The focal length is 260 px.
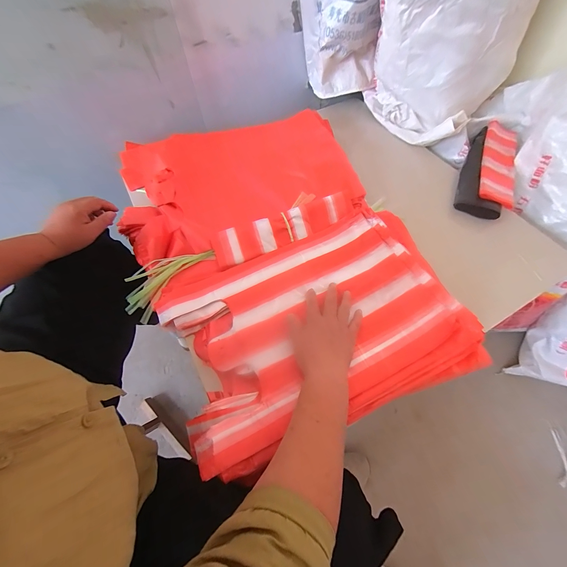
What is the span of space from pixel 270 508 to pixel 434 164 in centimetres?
82.6

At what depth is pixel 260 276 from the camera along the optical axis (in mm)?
517

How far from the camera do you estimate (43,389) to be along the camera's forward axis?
284 mm

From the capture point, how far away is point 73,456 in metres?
0.26

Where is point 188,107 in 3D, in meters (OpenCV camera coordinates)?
(-0.266, -0.493, 0.736)

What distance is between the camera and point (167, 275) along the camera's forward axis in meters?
0.53

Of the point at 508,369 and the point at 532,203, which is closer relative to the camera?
the point at 532,203

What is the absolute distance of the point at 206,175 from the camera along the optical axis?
2.163 feet

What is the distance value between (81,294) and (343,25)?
0.88 metres

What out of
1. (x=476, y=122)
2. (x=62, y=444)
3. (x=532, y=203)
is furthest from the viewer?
(x=476, y=122)

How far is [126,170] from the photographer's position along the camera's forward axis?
0.68 metres

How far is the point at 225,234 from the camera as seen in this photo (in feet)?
1.81

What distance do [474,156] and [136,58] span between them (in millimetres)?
856

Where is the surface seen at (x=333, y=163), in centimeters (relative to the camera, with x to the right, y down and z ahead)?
(11.8, -28.4, 62.2)

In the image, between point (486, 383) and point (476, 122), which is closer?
point (476, 122)

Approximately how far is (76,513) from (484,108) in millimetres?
1218

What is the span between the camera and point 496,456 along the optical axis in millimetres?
729

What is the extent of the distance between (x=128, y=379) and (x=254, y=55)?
1.07 meters

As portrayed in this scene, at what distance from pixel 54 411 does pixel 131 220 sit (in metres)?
0.44

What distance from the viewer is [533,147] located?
602 mm

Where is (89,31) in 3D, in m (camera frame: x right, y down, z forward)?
(-0.410, -0.532, 0.554)

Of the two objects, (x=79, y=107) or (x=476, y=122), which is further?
(x=476, y=122)

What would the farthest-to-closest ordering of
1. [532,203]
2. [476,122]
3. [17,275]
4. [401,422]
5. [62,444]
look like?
[401,422], [476,122], [532,203], [17,275], [62,444]
